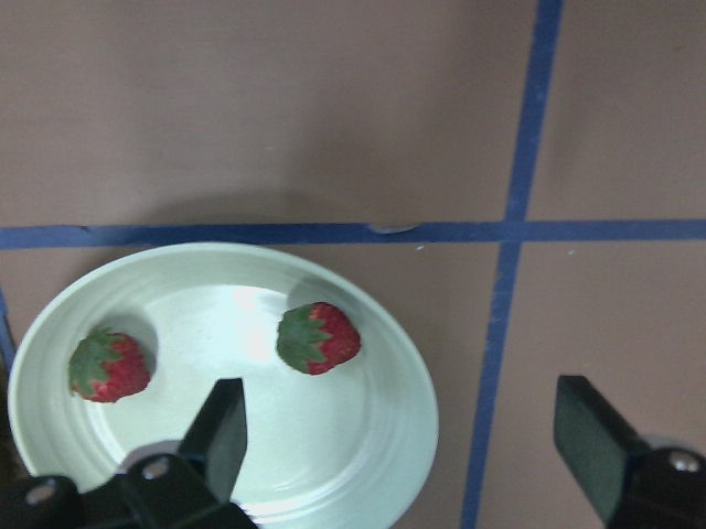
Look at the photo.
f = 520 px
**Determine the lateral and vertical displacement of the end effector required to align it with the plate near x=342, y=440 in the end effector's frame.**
left 2.4 cm, then down 7.4 cm

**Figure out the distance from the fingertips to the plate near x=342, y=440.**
12.2 cm

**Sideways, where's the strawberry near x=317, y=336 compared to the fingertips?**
left 3.1 cm

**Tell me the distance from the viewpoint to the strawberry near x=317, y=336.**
21.4 cm

